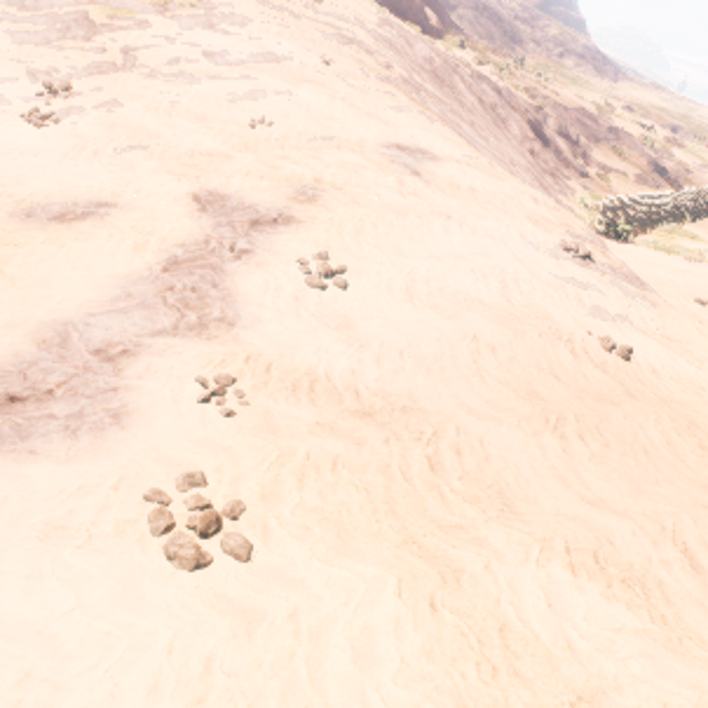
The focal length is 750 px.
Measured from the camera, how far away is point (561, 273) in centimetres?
1051

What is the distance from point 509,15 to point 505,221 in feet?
167

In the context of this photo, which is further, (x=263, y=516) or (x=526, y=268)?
(x=526, y=268)

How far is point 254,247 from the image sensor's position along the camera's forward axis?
8788mm

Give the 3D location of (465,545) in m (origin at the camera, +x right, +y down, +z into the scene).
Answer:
(0.76, 1.27, 5.25)

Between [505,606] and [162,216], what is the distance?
6396 millimetres

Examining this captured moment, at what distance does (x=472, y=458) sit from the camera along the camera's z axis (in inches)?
242

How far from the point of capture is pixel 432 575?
4907 millimetres

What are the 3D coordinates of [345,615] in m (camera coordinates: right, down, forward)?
(-0.04, 1.48, 4.48)

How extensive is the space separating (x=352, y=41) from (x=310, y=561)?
14.2 meters

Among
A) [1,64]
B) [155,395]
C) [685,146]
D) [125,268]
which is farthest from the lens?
[685,146]

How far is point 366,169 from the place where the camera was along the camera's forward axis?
449 inches

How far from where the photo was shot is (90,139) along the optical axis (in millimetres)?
10774

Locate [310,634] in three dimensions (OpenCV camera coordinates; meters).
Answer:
(-0.23, 1.52, 4.31)

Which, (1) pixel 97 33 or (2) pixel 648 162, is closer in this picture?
(1) pixel 97 33

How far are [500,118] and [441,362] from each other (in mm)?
16927

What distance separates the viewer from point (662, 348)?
1013cm

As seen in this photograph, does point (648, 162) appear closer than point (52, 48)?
No

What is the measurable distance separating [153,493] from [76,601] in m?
0.95

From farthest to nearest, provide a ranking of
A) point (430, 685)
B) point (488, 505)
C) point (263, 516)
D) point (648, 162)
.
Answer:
1. point (648, 162)
2. point (488, 505)
3. point (263, 516)
4. point (430, 685)

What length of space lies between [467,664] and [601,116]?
3582 centimetres

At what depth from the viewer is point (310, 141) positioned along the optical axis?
1170 cm

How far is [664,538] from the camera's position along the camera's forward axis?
19.1ft
